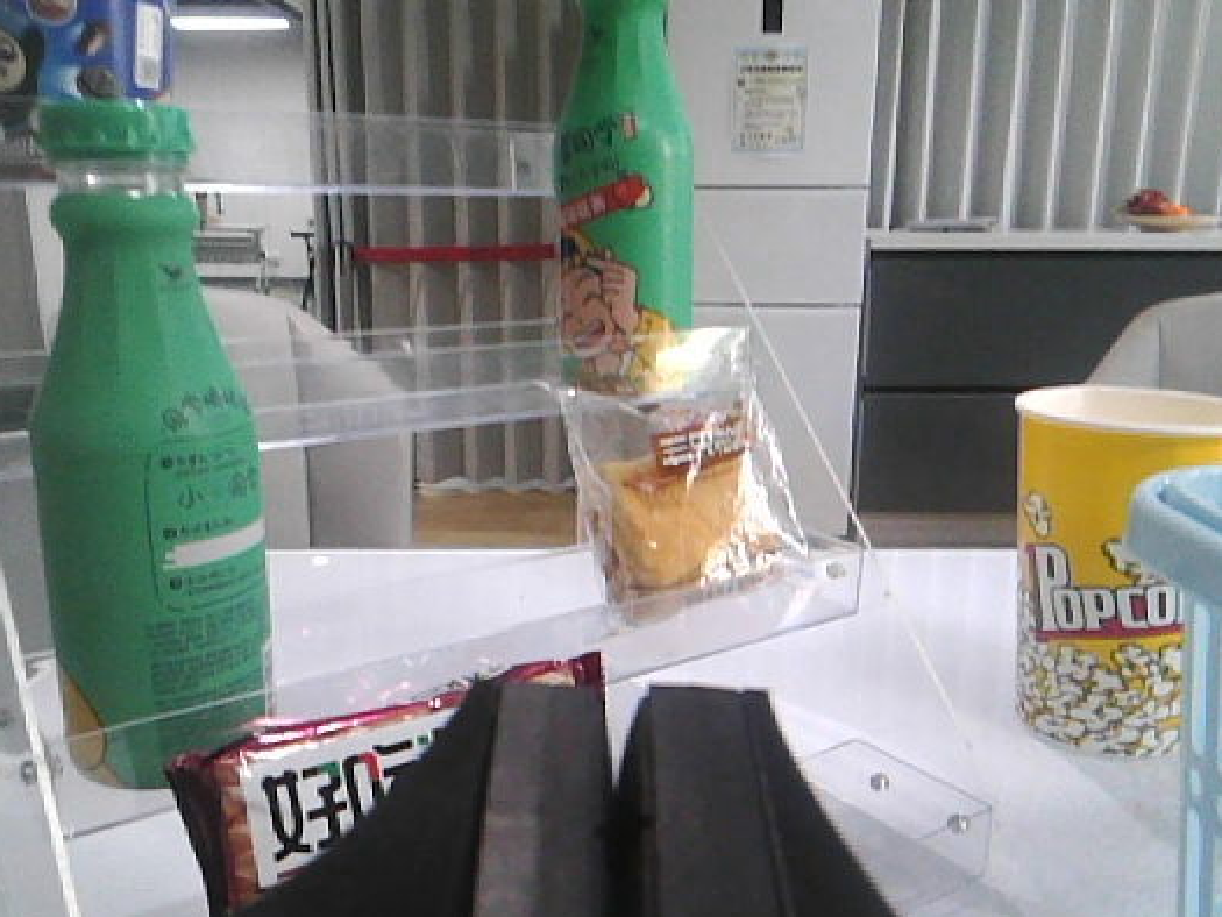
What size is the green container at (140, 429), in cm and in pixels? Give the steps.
Physical size ≈ 18.8 cm
Edge pixels: (108, 102), (177, 753)
Size in the image = √((177 − 108)² + (753 − 102)²) = 655 px
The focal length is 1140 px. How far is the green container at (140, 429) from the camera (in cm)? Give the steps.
Distance from the camera = focal length × physical size / size in the image = 1140 × 18.8 / 655 = 32.7 cm
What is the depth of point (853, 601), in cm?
52.6
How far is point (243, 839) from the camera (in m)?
0.323
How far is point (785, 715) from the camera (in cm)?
64.6
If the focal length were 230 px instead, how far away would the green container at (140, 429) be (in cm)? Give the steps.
Distance from the camera = focal length × physical size / size in the image = 230 × 18.8 / 655 = 6.6 cm
